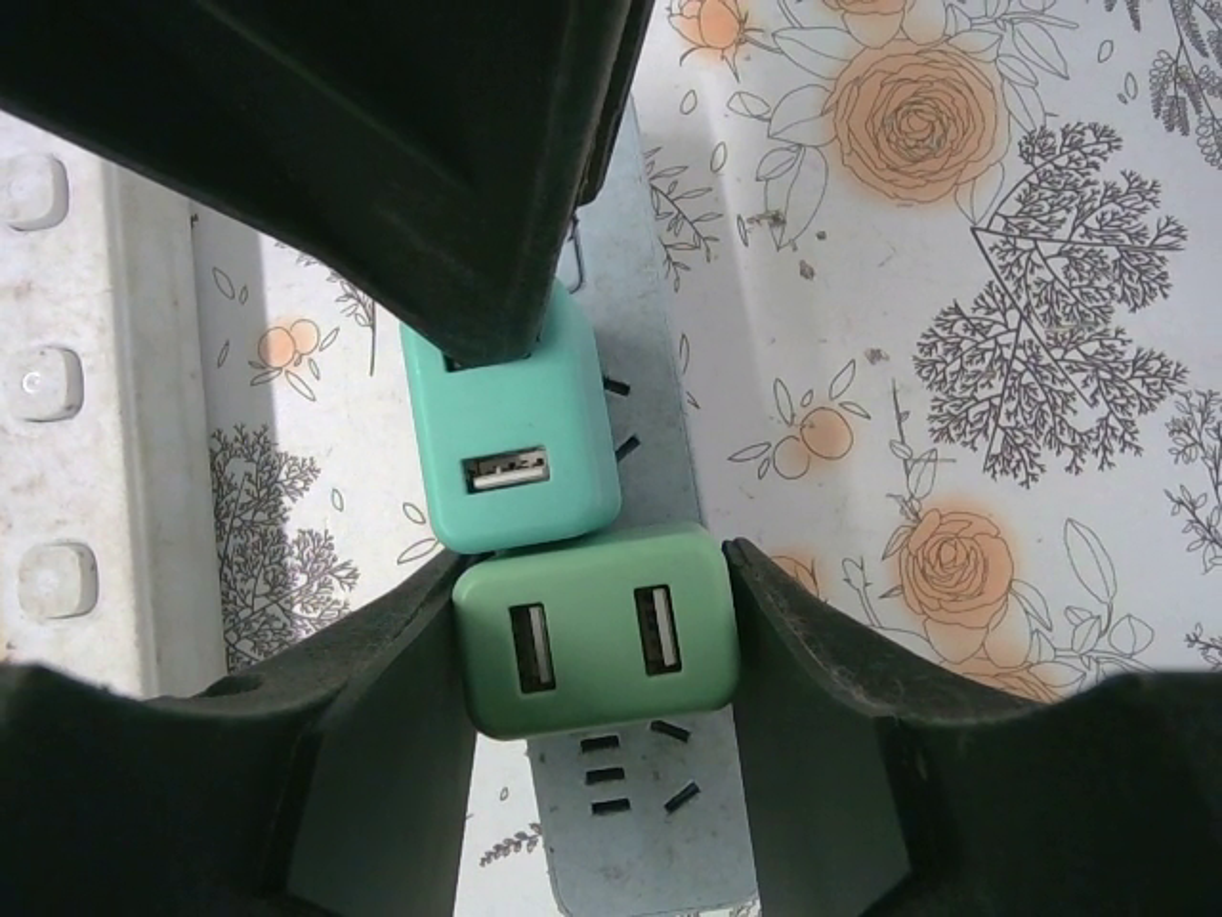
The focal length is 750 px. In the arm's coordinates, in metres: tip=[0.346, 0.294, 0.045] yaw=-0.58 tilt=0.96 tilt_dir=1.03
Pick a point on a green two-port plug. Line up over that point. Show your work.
Green two-port plug: pixel (596, 652)
Where the gripper would land: (606, 552)
Gap right in the picture ≈ 0.001 m
Gap up in the picture ≈ -0.012 m
Picture right, in the arm's axes = (cos(yaw), sin(yaw)) = (cos(-0.58), sin(-0.58)) = (0.836, -0.548)
Picture up, in the arm's axes = (-sin(yaw), cos(yaw)) = (0.548, 0.836)
Move = gap right × picture right + gap up × picture up = 0.001 × (0.836, -0.548) + (-0.012) × (0.548, 0.836) = (-0.006, -0.011) m
New position = tip + move = (0.346, 0.294) + (-0.006, -0.011) = (0.340, 0.283) m
Distance to move = √((-0.006)² + (-0.011)²) = 0.013 m
Lined up to begin with (within 0.02 m)? 0.013 < 0.02, so yes
